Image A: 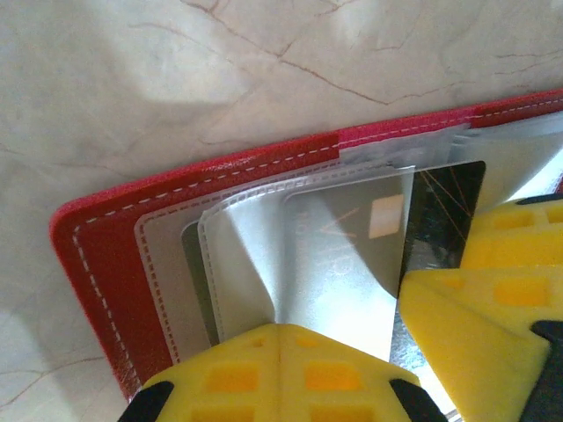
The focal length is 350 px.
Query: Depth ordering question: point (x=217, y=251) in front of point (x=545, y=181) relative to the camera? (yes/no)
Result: Yes
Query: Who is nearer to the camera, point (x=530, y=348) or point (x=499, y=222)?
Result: point (x=530, y=348)
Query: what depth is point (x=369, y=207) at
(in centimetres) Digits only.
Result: 8.3
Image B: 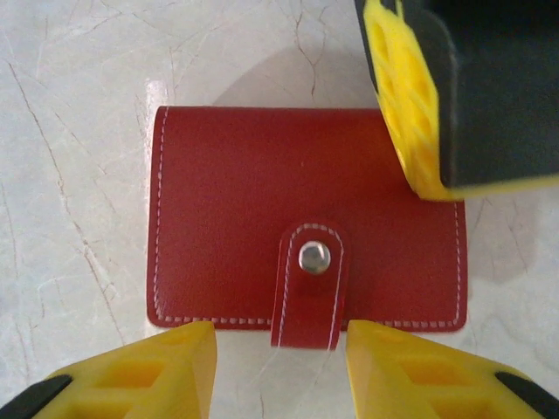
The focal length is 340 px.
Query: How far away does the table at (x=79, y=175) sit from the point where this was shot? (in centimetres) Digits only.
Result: 13.7
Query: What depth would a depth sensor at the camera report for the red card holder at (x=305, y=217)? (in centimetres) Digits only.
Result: 10.8
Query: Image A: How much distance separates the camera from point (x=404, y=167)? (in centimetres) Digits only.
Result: 8.4
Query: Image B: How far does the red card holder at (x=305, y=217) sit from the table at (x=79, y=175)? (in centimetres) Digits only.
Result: 9.4
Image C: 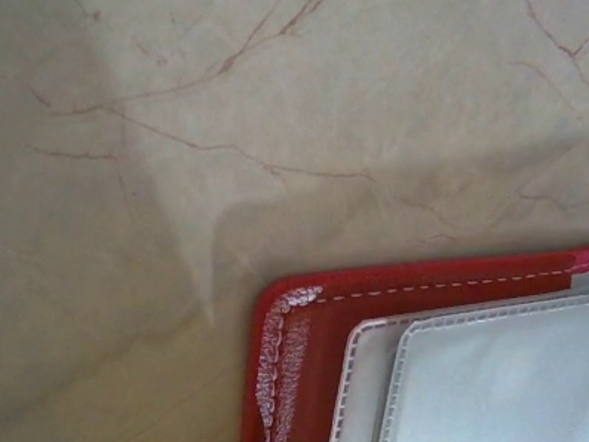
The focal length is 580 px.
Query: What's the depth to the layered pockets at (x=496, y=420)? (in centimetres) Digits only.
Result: 10.7
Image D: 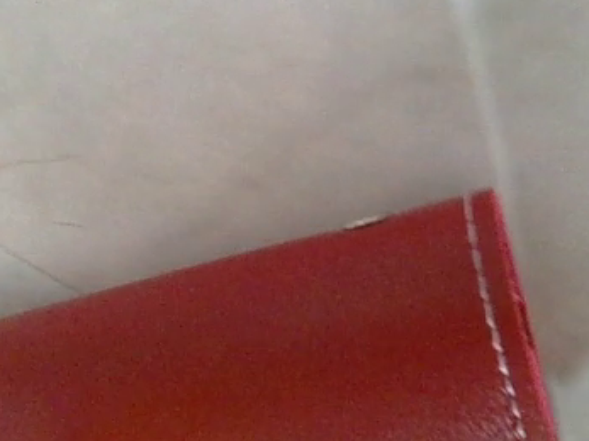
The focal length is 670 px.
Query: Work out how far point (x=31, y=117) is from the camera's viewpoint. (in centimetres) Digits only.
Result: 10.7
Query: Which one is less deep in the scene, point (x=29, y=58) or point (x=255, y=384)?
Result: point (x=255, y=384)
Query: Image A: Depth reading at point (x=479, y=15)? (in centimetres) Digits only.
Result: 8.1
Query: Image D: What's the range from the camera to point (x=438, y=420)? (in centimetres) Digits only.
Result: 7.7
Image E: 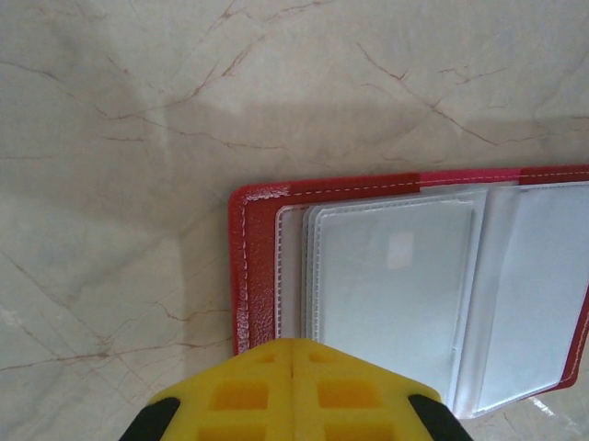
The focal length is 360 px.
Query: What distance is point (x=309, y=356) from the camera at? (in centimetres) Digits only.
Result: 8.0
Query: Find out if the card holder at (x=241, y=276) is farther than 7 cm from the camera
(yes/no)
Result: Yes
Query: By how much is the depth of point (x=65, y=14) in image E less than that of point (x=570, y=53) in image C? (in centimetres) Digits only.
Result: 2.2
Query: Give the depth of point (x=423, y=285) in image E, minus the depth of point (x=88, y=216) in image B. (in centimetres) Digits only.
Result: -2.3
